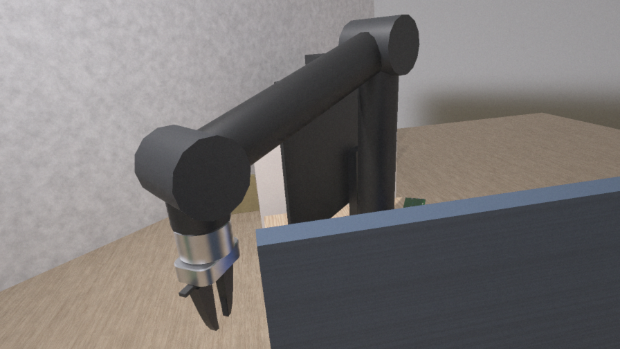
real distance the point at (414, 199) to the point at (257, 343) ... 115 centimetres
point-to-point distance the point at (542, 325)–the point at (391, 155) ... 45 centimetres
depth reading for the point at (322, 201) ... 88 centimetres
